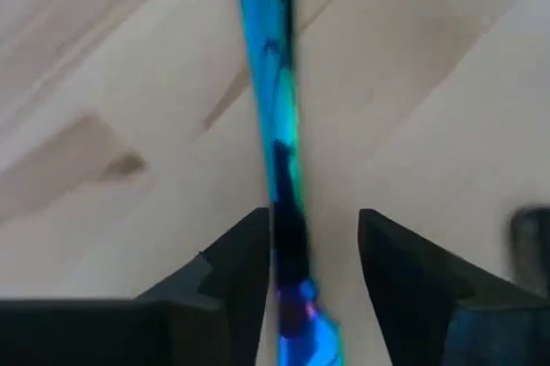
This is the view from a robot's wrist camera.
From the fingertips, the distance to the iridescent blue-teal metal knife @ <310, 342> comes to 0.038 meters.
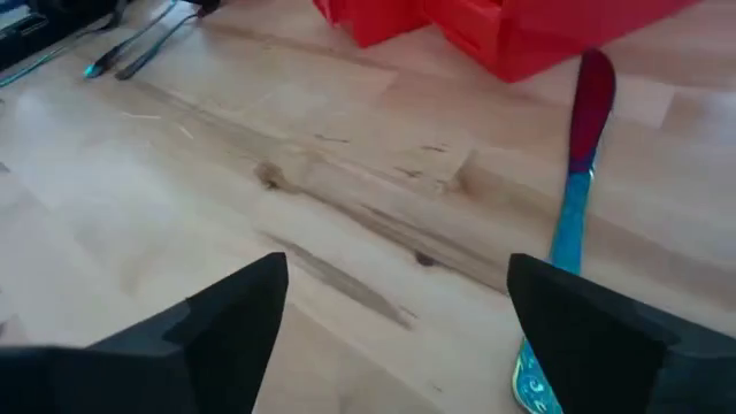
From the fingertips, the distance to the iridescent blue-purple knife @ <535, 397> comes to 0.072 meters.
